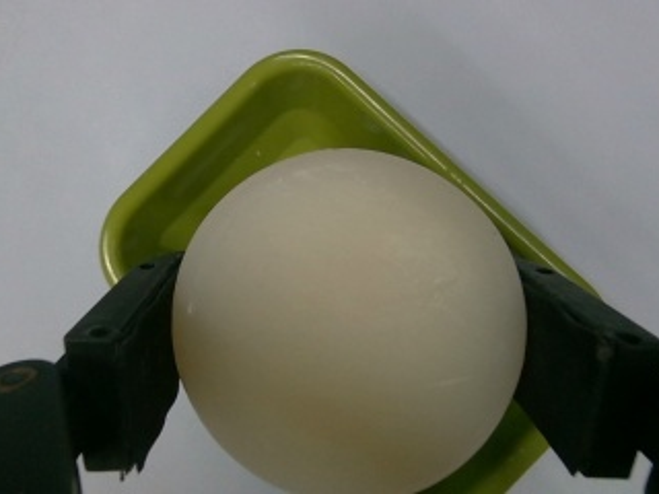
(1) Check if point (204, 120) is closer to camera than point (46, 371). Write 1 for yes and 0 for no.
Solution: 0
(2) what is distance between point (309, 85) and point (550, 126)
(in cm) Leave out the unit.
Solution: 8.5
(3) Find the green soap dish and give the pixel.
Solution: (270, 124)
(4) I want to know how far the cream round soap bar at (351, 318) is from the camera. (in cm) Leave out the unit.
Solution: 7.3
